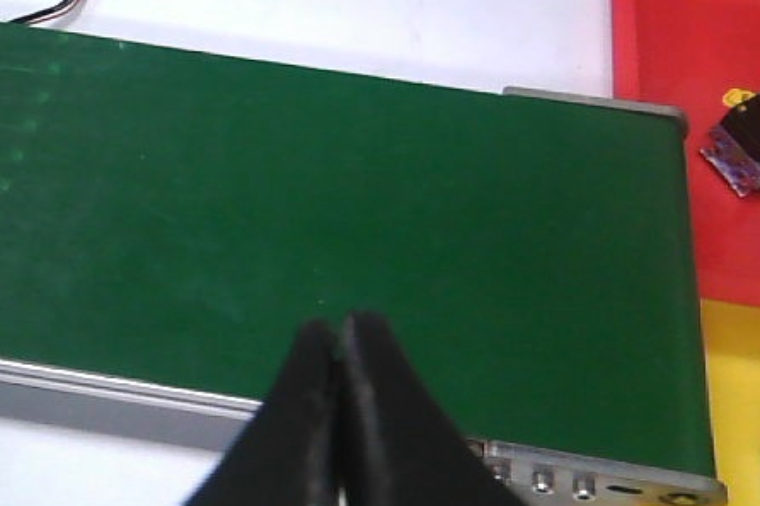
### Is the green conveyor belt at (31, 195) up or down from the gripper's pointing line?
Down.

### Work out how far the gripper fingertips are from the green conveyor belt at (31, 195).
About 24.6 cm.

